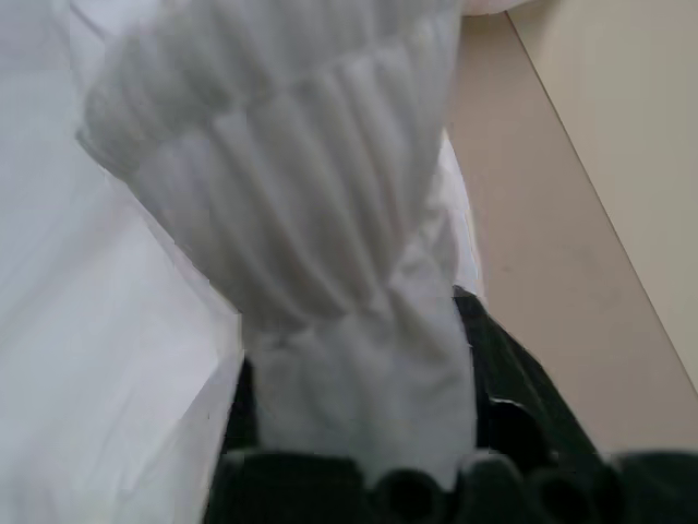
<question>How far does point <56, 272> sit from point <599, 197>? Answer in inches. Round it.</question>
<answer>12 inches</answer>
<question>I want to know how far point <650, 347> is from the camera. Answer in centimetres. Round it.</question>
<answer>26 centimetres</answer>
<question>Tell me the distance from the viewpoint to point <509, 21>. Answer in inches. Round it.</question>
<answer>11 inches</answer>
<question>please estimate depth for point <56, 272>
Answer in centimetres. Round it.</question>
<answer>18 centimetres</answer>
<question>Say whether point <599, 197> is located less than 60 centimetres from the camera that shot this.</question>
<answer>yes</answer>
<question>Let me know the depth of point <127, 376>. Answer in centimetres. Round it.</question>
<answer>18 centimetres</answer>
